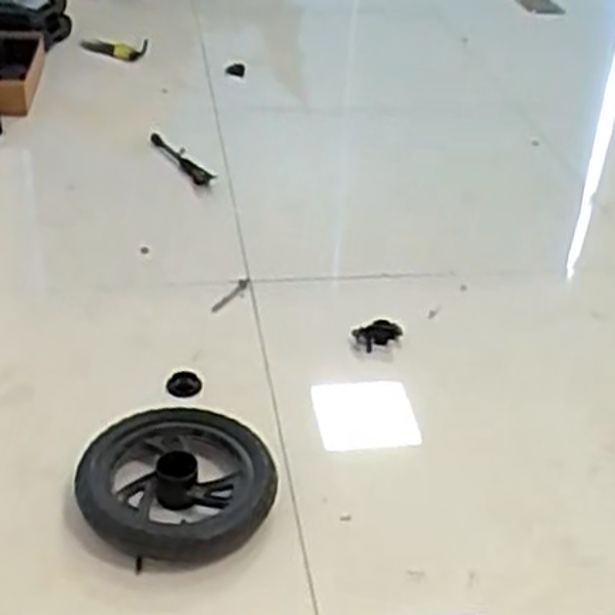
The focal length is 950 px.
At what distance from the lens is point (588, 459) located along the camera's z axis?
152.8cm

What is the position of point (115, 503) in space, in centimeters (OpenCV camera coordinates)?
(-24.9, 25.5, 122.8)

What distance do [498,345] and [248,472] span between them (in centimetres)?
64.4

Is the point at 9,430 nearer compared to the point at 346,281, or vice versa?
the point at 9,430

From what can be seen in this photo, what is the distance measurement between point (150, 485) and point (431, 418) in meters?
0.633

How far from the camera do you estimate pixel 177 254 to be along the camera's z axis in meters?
1.885

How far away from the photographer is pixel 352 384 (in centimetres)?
202.9

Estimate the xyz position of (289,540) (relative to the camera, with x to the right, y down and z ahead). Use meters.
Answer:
(-0.024, 0.311, 1.262)

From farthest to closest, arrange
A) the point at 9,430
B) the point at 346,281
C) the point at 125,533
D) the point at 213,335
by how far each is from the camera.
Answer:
the point at 346,281
the point at 213,335
the point at 9,430
the point at 125,533

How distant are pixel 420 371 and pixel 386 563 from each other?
1.624 ft

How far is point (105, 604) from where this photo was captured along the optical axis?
1168mm

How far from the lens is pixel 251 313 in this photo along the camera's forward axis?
5.534 feet

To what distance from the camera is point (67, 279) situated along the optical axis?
189.4 centimetres

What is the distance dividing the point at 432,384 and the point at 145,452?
1.987 feet

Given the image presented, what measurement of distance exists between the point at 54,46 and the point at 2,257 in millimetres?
863

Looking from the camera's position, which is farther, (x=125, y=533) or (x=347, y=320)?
(x=347, y=320)

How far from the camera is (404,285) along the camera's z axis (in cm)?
188.4

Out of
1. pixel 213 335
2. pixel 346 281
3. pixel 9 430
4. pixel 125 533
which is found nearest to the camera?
pixel 125 533

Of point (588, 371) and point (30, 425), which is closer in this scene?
point (30, 425)

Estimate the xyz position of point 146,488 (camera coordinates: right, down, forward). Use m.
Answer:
(-0.219, 0.246, 1.289)

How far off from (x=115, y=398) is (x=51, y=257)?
1.751 feet

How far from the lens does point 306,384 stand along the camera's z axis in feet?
6.909

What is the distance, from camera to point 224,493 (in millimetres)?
1283
